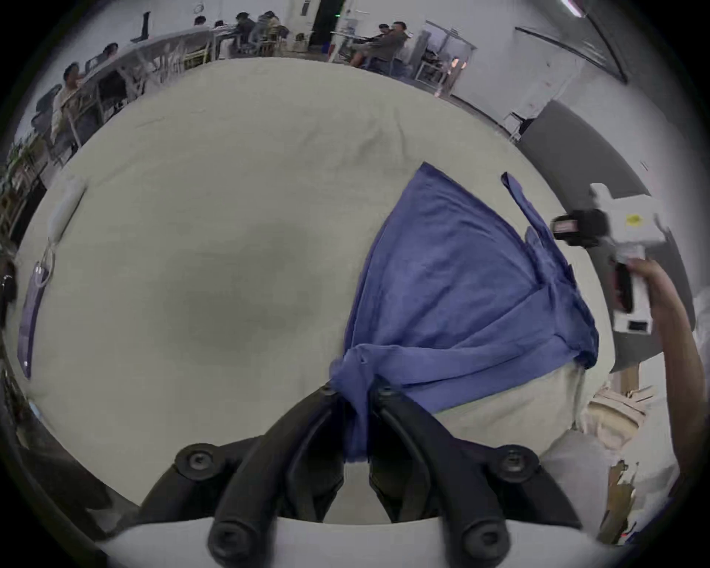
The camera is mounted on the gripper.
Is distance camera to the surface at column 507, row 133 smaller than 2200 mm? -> No.
